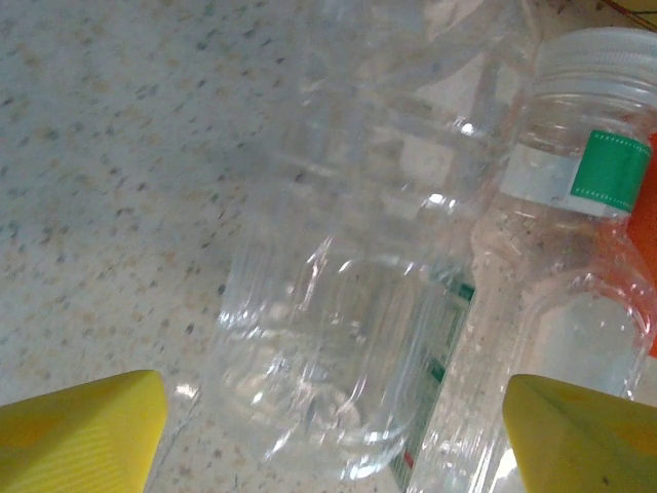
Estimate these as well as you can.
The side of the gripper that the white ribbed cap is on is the right.
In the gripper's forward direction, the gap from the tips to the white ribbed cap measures 5.2 centimetres.
